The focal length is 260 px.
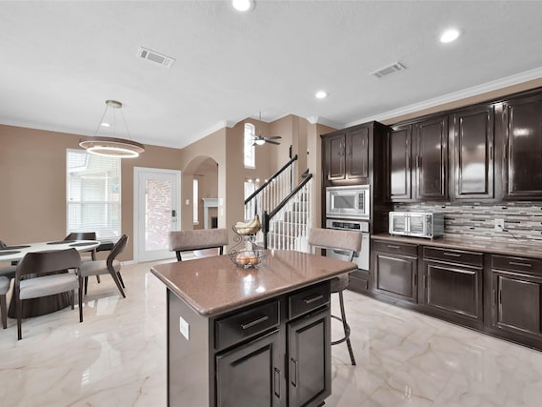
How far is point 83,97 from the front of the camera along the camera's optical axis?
140 inches

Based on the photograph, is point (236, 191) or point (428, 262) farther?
point (236, 191)

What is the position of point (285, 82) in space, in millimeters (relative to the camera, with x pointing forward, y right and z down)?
(3015, 167, -1398)

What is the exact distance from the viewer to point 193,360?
1.29 metres

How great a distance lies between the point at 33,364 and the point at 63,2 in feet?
9.36

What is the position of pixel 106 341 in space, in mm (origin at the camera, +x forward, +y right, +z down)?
(2612, -1630, 1368)

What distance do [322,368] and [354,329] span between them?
1.34 m

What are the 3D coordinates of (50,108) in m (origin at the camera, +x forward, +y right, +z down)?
(3.96, -3.29, -1.43)

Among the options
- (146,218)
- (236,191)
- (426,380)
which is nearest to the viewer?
(426,380)

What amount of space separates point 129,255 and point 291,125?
5152mm

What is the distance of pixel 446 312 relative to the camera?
2.91 m

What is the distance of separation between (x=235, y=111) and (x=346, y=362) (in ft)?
11.6

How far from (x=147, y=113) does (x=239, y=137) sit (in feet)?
5.06

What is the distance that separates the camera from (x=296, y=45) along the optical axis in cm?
231

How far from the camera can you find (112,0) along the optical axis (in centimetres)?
184

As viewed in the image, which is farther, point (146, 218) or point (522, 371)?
point (146, 218)

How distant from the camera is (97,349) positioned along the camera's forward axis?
2.47 metres

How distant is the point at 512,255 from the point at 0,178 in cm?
714

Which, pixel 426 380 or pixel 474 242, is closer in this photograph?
pixel 426 380

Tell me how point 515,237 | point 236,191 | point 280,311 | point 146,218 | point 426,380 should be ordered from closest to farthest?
point 280,311, point 426,380, point 515,237, point 236,191, point 146,218

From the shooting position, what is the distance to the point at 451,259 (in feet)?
9.37

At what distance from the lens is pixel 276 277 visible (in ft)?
4.95

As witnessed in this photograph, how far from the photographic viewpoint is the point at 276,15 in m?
1.96
